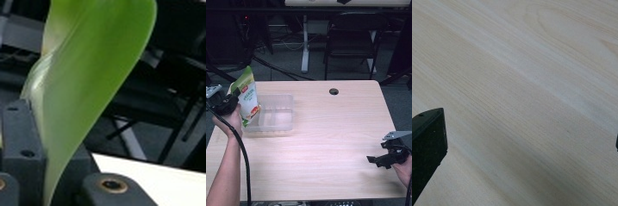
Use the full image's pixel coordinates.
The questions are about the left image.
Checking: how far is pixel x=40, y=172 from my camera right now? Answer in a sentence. Pixel x=40, y=172 has a depth from the camera of 0.08 m.
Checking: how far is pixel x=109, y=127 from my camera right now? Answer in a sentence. Pixel x=109, y=127 has a depth from the camera of 1.83 m.
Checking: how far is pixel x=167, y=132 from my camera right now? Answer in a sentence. Pixel x=167, y=132 has a depth from the camera of 2.05 m.
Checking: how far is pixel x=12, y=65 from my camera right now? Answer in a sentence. Pixel x=12, y=65 has a depth from the camera of 1.93 m.
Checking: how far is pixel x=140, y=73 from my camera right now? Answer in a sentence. Pixel x=140, y=73 has a depth from the camera of 1.45 m.
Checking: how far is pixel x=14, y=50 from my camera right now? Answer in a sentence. Pixel x=14, y=50 has a depth from the camera of 1.89 m.
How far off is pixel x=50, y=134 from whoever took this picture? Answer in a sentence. The range from the camera to pixel x=50, y=134 is 0.09 m.
